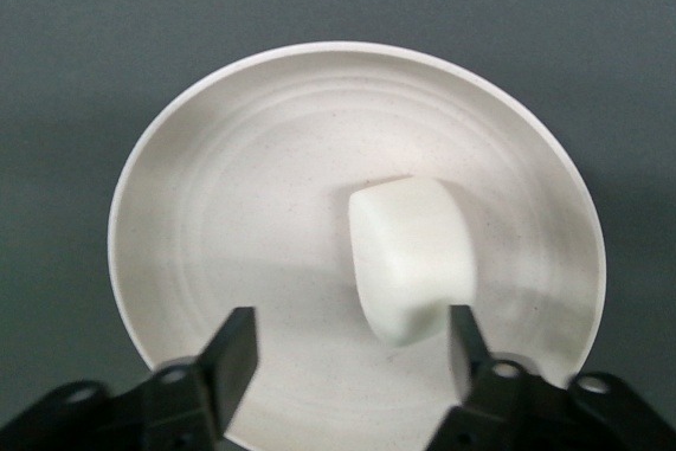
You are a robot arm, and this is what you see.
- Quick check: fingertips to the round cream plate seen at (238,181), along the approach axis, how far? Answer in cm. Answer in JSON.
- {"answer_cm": 3.3}
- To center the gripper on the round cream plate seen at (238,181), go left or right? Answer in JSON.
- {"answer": "left"}
